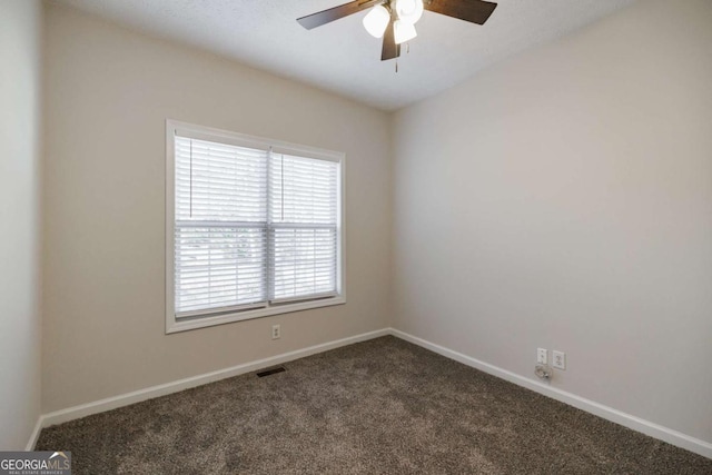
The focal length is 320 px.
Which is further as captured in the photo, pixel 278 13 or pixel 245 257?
pixel 245 257

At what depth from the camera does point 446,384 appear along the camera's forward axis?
2.56 m

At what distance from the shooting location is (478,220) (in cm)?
287

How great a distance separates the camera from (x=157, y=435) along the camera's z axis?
1908 mm

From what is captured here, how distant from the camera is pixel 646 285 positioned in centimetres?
194

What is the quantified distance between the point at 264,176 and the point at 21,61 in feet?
5.17

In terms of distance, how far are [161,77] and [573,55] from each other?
3.00m

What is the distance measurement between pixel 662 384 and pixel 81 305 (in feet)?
12.1

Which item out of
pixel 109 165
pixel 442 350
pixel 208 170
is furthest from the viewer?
pixel 442 350

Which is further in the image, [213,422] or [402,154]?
[402,154]

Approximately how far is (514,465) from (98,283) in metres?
2.78

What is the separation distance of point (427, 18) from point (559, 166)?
140 cm

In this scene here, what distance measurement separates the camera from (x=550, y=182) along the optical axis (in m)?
2.38

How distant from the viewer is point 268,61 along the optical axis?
2.67 m

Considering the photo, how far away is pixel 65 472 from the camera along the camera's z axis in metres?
1.60

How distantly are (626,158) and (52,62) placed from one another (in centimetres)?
369

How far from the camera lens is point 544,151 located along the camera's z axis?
2.41 m

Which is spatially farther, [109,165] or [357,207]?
[357,207]

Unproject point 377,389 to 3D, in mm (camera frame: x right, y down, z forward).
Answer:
(170, 1192, 2475)

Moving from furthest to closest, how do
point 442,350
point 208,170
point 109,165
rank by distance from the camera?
1. point 442,350
2. point 208,170
3. point 109,165

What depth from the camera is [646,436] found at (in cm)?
190

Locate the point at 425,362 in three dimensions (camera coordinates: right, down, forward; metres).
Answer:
(0.66, 1.18, 3.00)

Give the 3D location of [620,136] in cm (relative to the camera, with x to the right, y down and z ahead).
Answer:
(170, -65, 203)
